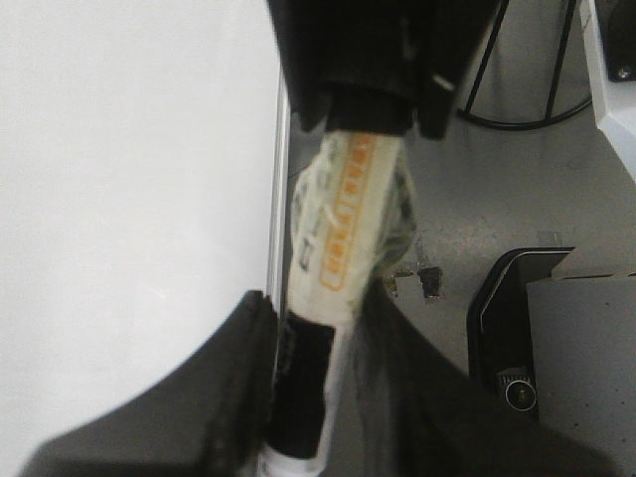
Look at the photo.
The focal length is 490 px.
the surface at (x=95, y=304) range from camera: 33 centimeters.
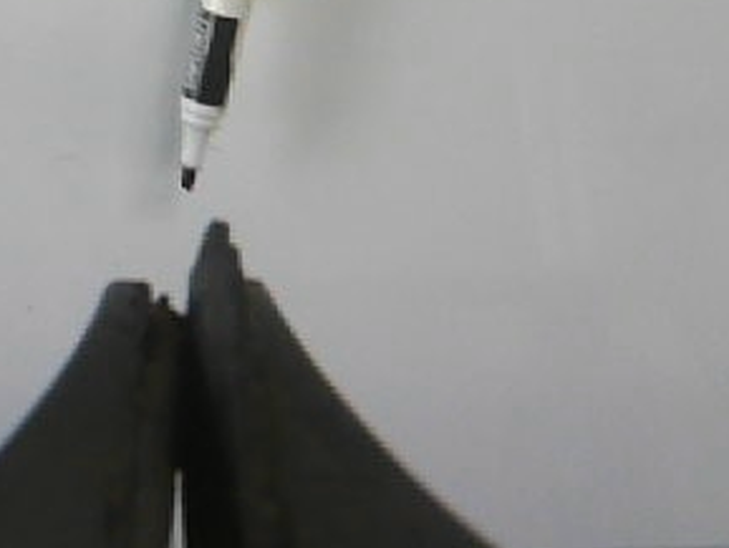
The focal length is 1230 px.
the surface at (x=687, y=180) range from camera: 44 centimeters.
